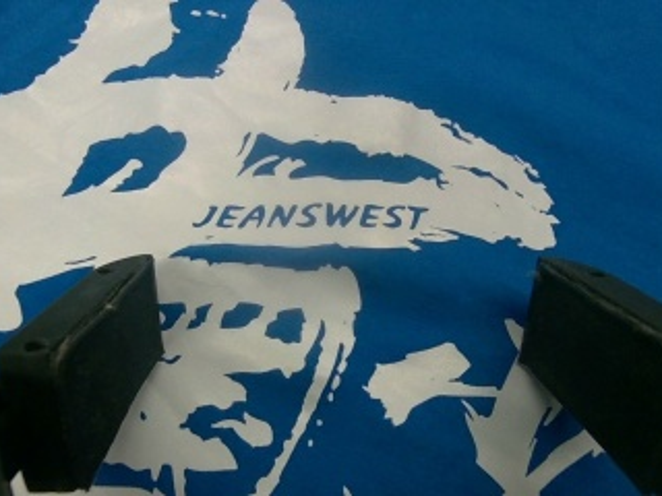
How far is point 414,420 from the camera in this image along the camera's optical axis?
99 millimetres

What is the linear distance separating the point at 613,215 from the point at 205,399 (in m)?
0.109

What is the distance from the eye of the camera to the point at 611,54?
5.54 inches

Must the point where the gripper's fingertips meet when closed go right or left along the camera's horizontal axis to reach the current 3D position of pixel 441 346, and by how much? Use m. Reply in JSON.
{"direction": "right", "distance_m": 0.025}

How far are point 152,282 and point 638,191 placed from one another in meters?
0.121

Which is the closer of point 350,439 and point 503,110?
point 350,439

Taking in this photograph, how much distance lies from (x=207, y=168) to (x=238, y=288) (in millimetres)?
40

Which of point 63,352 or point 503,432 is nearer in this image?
point 63,352

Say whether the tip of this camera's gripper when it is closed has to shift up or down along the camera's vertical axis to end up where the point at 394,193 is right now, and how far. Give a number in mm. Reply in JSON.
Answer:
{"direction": "up", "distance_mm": 20}

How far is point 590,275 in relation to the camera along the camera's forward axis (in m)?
0.080

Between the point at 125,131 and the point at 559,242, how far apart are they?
115 millimetres

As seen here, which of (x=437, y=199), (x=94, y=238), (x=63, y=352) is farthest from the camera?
(x=437, y=199)

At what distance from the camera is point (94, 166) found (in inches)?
4.50

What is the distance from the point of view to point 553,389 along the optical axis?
3.20 inches

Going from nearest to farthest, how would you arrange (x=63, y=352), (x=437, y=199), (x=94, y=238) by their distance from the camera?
1. (x=63, y=352)
2. (x=94, y=238)
3. (x=437, y=199)

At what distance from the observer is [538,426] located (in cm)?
9.5

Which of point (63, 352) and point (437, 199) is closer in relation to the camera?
point (63, 352)

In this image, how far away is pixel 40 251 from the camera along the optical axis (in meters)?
0.091

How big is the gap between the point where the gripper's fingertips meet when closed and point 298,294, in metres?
0.021

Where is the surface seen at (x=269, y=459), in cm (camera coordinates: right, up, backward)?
(-1.3, -4.5, -9.5)

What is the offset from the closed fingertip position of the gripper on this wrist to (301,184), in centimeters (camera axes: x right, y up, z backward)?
(-0.9, 2.3, -0.3)

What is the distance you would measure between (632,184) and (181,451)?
0.128m

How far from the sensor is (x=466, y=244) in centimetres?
11.2

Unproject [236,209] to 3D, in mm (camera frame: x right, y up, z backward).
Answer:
(-24, 10, -112)

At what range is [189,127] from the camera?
120mm

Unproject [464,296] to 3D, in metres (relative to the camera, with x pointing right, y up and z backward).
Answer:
(0.031, -0.011, -0.108)

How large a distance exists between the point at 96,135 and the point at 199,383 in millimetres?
75
